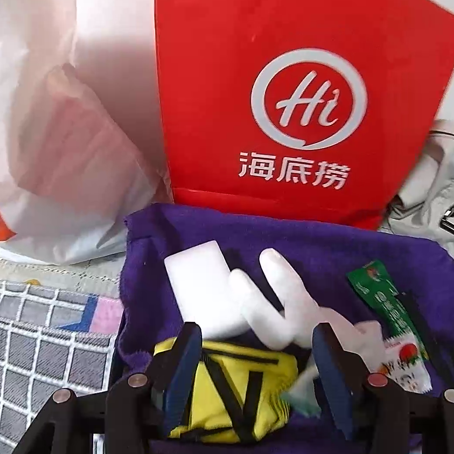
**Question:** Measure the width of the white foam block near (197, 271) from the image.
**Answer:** 4.3 cm

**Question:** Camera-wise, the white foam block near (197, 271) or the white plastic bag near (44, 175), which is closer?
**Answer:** the white plastic bag

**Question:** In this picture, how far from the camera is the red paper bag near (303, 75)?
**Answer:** 14.9 cm

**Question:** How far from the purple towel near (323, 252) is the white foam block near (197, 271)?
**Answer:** 13.3 cm

